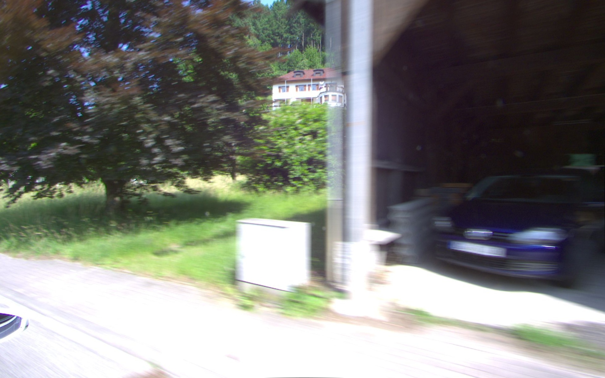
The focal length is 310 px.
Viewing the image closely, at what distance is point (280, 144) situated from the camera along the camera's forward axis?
51.2ft

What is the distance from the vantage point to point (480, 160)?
15.7m

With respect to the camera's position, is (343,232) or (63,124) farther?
(63,124)

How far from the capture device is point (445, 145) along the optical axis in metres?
11.3

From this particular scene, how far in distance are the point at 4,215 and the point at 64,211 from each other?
2.14 meters

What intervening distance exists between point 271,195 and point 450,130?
28.0 feet

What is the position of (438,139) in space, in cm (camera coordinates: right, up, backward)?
(437, 173, -998)

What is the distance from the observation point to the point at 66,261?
6.56m

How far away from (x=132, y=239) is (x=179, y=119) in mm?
3138

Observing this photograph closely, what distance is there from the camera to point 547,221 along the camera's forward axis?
3715 mm

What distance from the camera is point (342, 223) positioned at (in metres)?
4.06

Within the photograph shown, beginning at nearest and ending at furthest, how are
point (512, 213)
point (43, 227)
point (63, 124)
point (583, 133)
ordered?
point (512, 213)
point (63, 124)
point (43, 227)
point (583, 133)

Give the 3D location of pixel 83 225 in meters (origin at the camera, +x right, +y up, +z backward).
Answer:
(-5.90, -0.79, -8.33)

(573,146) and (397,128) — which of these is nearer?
(397,128)

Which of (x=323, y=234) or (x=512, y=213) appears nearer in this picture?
(x=512, y=213)

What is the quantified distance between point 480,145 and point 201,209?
1362cm

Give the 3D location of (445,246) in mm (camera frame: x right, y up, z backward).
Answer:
(1974, -688, -4274)

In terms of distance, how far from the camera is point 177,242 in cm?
762

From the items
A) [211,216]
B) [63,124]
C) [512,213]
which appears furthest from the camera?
[211,216]

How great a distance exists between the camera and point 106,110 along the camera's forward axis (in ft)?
22.2

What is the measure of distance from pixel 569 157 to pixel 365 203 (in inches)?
502

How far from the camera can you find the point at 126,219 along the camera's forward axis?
869cm

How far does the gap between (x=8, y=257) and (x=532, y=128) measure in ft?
63.3
